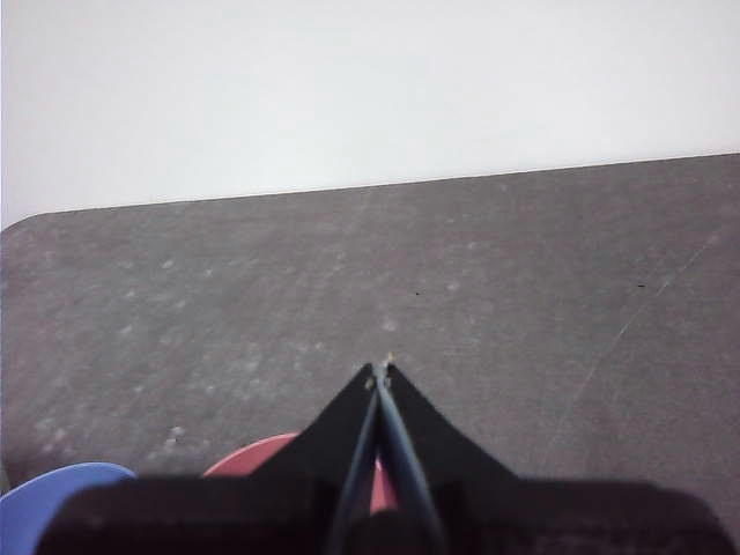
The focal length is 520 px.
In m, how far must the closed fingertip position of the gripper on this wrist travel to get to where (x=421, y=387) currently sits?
0.336

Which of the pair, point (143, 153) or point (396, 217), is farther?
point (143, 153)

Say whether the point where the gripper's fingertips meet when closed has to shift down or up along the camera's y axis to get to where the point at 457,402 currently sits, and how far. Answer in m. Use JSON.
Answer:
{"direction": "down", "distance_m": 0.081}

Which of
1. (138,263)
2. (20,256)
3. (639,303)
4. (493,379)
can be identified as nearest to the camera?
(493,379)

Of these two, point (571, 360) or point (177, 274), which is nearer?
point (571, 360)

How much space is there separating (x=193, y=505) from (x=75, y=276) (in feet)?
2.624

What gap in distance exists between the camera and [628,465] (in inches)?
14.48

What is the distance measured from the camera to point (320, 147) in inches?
31.81

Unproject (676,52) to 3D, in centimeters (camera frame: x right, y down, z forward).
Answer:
(37.3, -28.0, 65.6)

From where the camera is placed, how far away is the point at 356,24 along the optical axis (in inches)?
27.63

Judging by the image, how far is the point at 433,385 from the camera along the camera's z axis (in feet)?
1.510

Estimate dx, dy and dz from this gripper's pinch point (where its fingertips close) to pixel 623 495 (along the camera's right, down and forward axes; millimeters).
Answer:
(26, -2, -78)

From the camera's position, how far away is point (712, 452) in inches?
14.32

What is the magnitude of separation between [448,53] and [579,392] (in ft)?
1.597

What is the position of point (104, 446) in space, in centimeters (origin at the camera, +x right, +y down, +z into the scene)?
(-24.4, 15.2, 46.6)

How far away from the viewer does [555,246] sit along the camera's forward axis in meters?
0.600

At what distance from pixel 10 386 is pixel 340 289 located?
367mm

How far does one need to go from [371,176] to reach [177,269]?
321 millimetres

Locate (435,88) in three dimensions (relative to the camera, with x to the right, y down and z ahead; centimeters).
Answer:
(7.8, -26.3, 73.1)

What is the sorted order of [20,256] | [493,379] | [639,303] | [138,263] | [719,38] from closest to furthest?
1. [493,379]
2. [639,303]
3. [719,38]
4. [138,263]
5. [20,256]

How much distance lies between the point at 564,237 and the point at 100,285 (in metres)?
0.606

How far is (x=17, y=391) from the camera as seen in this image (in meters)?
0.552

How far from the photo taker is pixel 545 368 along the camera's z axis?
45.4cm

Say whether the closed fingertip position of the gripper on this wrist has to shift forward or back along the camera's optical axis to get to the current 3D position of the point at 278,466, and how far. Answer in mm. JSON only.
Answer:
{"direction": "back", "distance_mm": 53}

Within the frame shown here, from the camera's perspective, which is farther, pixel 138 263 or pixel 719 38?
pixel 138 263

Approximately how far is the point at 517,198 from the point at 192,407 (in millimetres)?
483

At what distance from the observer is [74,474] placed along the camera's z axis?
0.350m
